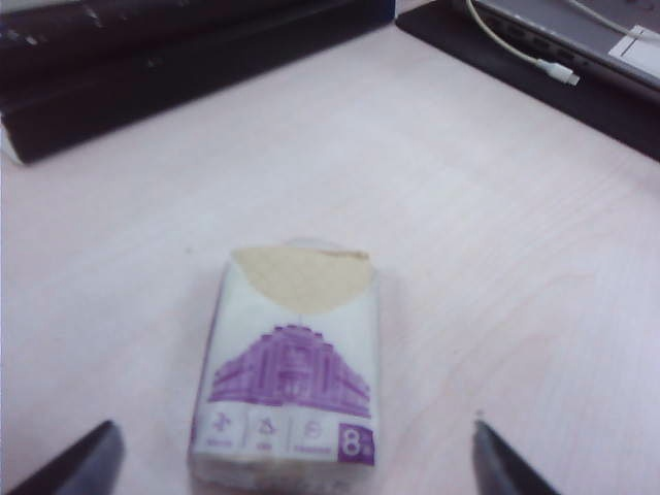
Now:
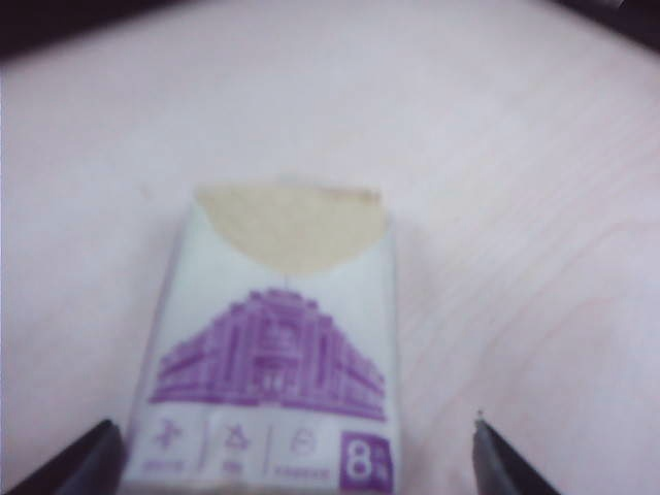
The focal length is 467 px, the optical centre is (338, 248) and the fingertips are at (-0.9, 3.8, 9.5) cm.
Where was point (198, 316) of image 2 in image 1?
[239, 342]
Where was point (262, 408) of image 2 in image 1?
[284, 407]
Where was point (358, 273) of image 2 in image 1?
[353, 312]
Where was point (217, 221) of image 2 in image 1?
[249, 275]
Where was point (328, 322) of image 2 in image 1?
[329, 348]
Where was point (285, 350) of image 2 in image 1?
[300, 367]
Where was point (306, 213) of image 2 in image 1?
[315, 269]
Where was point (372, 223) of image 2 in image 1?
[362, 276]
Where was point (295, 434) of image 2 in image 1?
[307, 424]
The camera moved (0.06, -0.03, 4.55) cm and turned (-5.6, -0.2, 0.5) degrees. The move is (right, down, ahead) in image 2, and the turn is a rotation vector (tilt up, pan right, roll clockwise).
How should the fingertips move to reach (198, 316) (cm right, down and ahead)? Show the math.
In image 1: (239, 342)
Lens distortion: small
Corrected for the turn = (239, 342) rotated by (5.6, 0.2, -0.5) degrees = (243, 296)
Shift in x = 243 − 198 = 45 px
Pixels from centre = 243 − 338 = -95 px
Depth = (focal length × move right − pixels from centre × move ahead) / shift = (467 × 0.06 − (-95) × 4.55) / 45 = (28.02 − (-432.25)) / 45 = 460.27 / 45 = 10.2 cm
Right of the camera = (x − centre x) × depth / focal length = (198 − 338) × 10.2 / 467 = -3.1 cm
Down from the camera = (y − centre y) × depth / focal length = (316 − 248) × 10.2 / 467 = 1.5 cm
From the fingertips = (right, down, depth) − fingertips = (-3.1, 1.5, 10.2) − (-0.9, 3.8, 9.5) = (-2.2, -2.3, 0.7) cm
Between the fingers? no
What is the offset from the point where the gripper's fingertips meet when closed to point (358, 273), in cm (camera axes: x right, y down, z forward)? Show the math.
In image 1: (353, 312)
Lens distortion: small
Corrected for the turn = (353, 312) rotated by (5.6, 0.2, -0.5) degrees = (355, 266)
Shift in y = 266 − 273 = -7 px, too small to triangulate
Estimated depth ≈ 11.4 cm
Right of the camera = (x − centre x) × depth / focal length = (358 − 338) × 11.4 / 467 = 0.5 cm
Down from the camera = (y − centre y) × depth / focal length = (273 − 248) × 11.4 / 467 = 0.6 cm
From the fingertips = (right, down, depth) − fingertips = (0.5, 0.6, 11.4) − (-0.9, 3.8, 9.5) = (1.4, -3.2, 1.9) cm
Between the fingers? no
